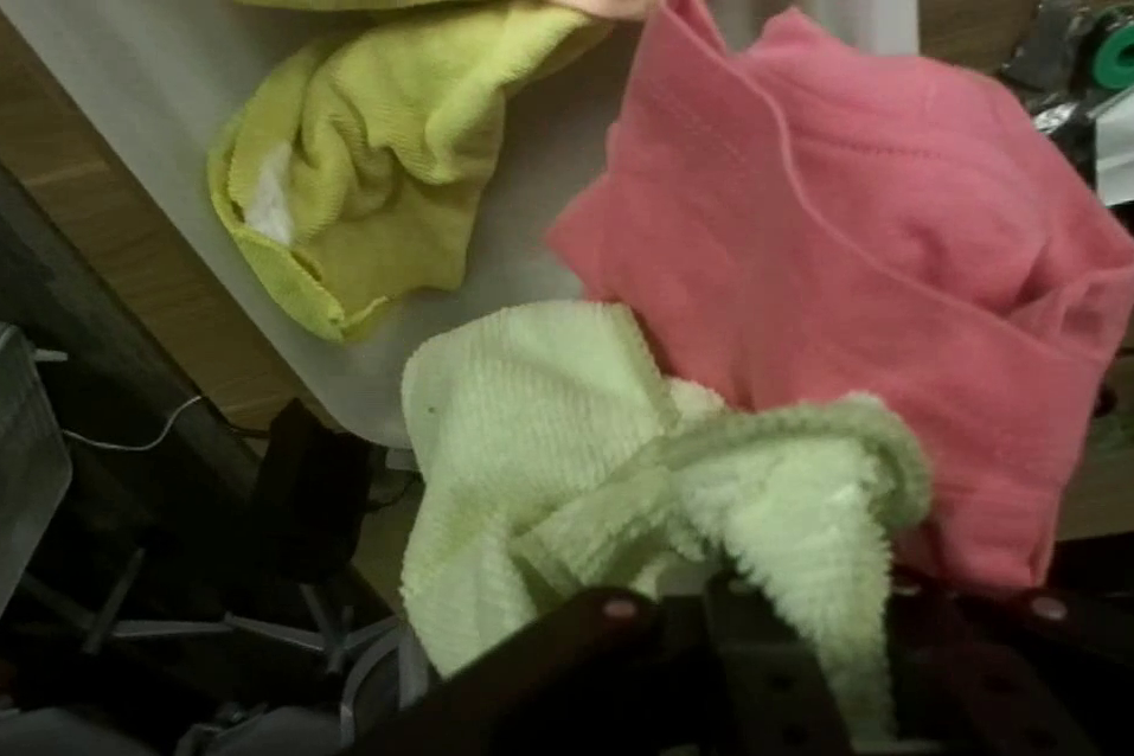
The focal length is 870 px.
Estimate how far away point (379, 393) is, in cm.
42.4
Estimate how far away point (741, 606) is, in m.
0.122
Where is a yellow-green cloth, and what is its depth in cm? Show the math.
Pixel: (352, 164)
Edges: (275, 71), (482, 191)
Size in the image = sqrt((482 - 275)**2 + (191 - 71)**2) = 239 px
True size ~ 9.2 cm
Depth = focal length * true size / size in the image = 870 * 9.2 / 239 = 33.5 cm
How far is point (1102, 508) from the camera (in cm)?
106.6
